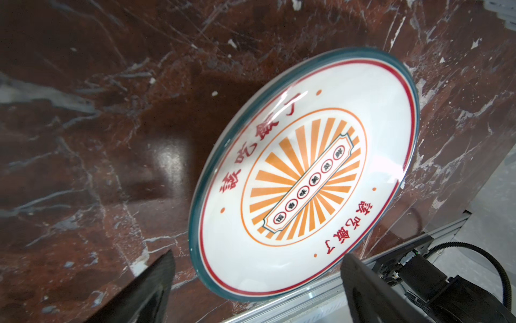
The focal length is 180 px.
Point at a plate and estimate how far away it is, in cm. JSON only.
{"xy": [305, 169], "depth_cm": 14.2}
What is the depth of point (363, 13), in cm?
11.9
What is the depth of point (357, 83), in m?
0.110
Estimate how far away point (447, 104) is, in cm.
21.3
